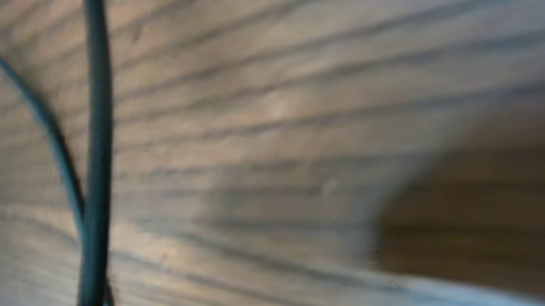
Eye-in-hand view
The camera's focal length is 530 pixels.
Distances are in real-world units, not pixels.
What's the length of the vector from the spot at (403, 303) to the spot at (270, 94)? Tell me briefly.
The distance is about 49 mm.
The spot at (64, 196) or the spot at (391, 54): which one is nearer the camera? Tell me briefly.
It looks like the spot at (391, 54) is nearer.
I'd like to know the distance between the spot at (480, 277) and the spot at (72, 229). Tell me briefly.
My estimate is 123 mm.
